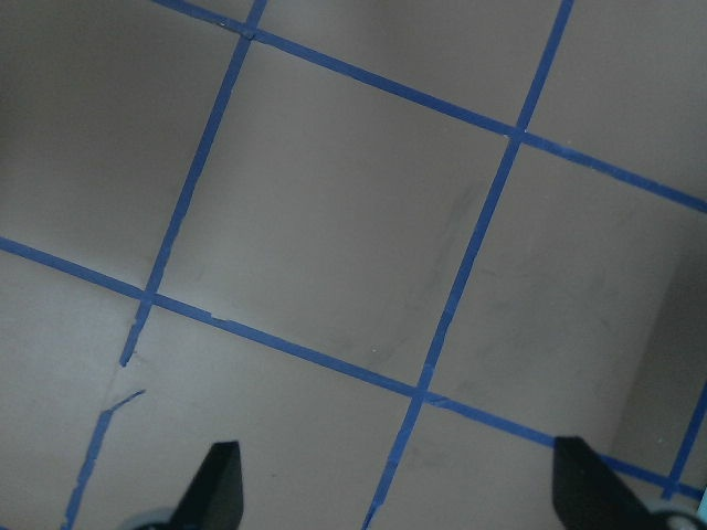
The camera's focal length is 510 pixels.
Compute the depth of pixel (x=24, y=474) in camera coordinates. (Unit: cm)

44.3

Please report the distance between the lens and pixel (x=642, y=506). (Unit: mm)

114

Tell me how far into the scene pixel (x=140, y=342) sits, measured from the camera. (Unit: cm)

44.0

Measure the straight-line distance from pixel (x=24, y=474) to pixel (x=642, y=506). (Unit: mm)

503

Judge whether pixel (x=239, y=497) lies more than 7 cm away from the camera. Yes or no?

yes

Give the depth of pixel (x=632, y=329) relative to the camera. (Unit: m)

0.446

